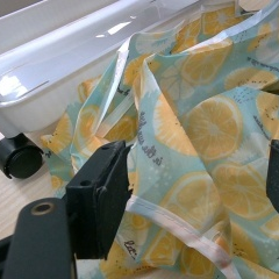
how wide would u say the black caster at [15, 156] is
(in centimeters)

4.0 centimeters.

